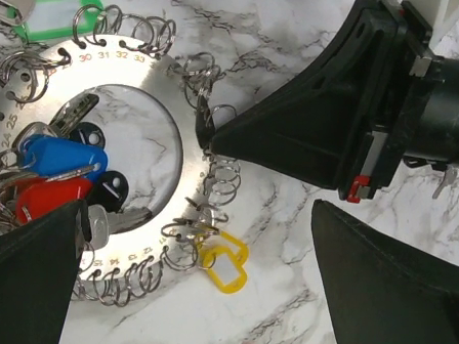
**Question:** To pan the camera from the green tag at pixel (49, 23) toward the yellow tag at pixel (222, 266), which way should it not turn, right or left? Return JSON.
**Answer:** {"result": "left"}

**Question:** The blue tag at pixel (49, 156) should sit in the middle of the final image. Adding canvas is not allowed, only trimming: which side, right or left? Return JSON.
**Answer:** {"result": "right"}

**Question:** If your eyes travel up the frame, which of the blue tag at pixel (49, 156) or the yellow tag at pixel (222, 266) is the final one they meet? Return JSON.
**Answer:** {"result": "the blue tag"}

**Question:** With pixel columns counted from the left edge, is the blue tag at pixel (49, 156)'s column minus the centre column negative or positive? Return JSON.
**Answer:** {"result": "negative"}

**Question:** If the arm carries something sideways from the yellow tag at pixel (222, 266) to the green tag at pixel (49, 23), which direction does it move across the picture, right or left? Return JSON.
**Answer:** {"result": "left"}

